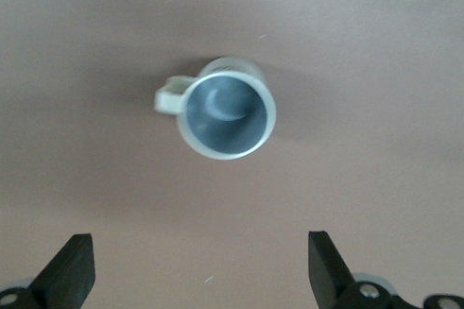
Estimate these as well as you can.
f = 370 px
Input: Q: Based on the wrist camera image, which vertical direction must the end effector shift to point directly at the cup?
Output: up
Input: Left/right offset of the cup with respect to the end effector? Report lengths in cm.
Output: 0.9 right
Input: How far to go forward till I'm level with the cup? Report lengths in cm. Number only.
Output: 26.3
